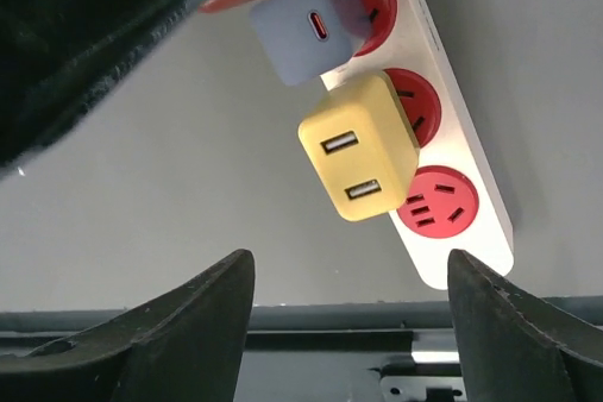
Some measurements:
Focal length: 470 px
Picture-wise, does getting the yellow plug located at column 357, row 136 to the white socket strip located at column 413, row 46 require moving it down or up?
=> Up.
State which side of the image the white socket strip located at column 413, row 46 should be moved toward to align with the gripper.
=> Left.
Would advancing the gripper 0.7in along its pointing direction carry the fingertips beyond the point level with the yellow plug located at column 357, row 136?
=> No.
